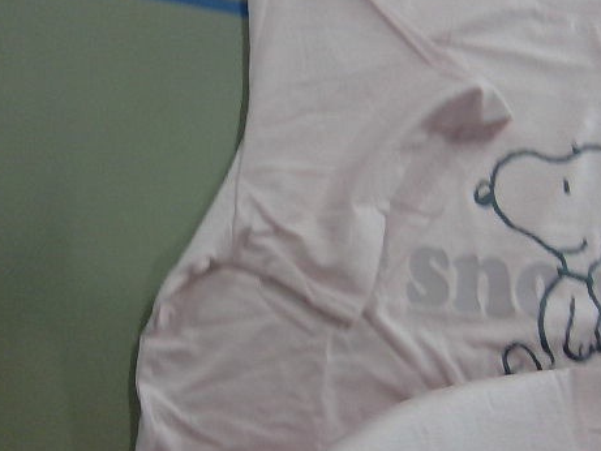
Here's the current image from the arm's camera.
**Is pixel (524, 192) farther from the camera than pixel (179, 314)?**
yes

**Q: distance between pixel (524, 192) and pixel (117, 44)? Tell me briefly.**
~10.3 inches

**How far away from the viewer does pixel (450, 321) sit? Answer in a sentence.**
The camera is 14.0 inches from pixel (450, 321).

